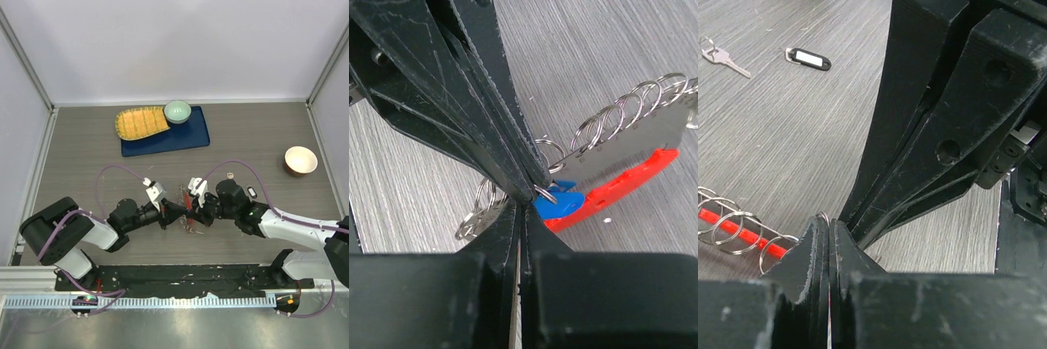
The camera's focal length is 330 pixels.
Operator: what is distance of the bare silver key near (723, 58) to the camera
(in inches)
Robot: The bare silver key near (723, 58) sits 12.5 inches from the camera.
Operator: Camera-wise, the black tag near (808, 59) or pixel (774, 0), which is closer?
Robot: Of the two, the black tag near (808, 59) and pixel (774, 0), the one nearest the camera is the black tag near (808, 59).
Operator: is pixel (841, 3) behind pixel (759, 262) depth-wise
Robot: yes
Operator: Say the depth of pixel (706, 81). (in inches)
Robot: Pixel (706, 81) has a depth from the camera of 11.4 inches.
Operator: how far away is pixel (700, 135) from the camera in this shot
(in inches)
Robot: Measured from the camera, pixel (700, 135) is 10.0 inches away.
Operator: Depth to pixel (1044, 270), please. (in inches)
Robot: Pixel (1044, 270) appears at a camera distance of 12.5 inches.
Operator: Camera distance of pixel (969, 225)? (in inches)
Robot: The camera's distance to pixel (969, 225) comes out to 12.4 inches.
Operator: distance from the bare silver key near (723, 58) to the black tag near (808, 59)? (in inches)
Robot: The distance separating the bare silver key near (723, 58) and the black tag near (808, 59) is roughly 3.6 inches.
